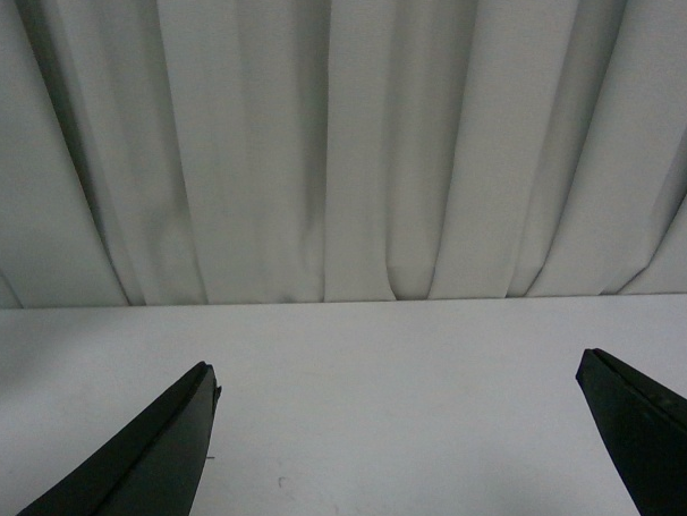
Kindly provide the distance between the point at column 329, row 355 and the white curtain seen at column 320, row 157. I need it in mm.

204 millimetres.

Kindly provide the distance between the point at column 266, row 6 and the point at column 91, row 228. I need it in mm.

293 millimetres.

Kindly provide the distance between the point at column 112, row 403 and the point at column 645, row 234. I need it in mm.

574 millimetres.

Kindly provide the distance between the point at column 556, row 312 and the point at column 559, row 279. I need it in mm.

39 millimetres.

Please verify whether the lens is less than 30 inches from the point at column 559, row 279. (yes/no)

Yes.

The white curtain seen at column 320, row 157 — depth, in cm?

44.5 centimetres.

